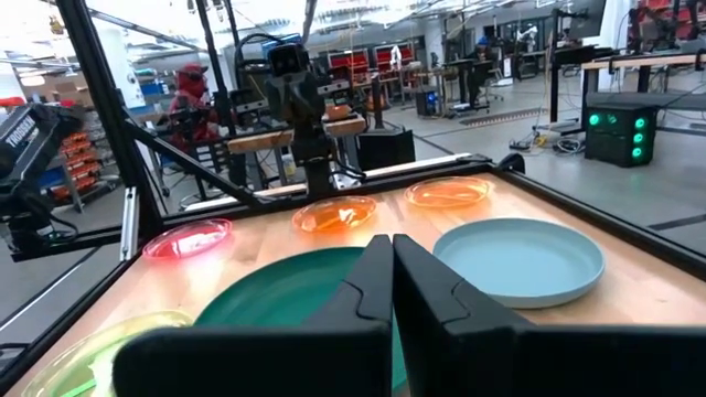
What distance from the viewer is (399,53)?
481.8 centimetres

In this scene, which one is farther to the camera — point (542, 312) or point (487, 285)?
point (487, 285)

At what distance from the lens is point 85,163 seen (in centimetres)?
452.4

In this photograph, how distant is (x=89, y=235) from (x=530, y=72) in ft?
18.829

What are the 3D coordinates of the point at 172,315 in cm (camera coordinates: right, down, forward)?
(-22.2, 14.3, 43.7)

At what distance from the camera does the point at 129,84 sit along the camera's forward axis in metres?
3.982

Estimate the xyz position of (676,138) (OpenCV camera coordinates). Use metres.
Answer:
(3.331, -0.626, 3.648)

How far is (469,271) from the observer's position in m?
0.431

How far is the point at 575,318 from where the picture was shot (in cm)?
33.3

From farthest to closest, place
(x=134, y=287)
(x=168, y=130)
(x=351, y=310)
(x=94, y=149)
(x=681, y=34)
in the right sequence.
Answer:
(x=94, y=149)
(x=681, y=34)
(x=168, y=130)
(x=134, y=287)
(x=351, y=310)

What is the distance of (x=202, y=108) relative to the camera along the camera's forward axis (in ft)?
7.852

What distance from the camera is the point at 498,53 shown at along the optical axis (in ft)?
16.180

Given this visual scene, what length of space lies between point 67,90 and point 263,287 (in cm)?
496.1

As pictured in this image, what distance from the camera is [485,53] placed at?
4947 mm

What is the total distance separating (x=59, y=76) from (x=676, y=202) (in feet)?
19.423

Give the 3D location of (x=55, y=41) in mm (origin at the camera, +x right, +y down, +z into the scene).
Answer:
(-3379, -1793, 4025)

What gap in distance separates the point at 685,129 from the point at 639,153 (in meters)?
0.839

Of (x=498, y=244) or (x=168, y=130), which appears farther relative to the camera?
(x=168, y=130)

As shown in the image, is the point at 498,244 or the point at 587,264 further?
the point at 498,244

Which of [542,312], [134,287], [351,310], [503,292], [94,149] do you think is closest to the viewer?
[351,310]

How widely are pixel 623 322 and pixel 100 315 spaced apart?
0.605 metres

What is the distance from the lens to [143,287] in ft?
1.755

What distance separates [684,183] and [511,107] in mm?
2585
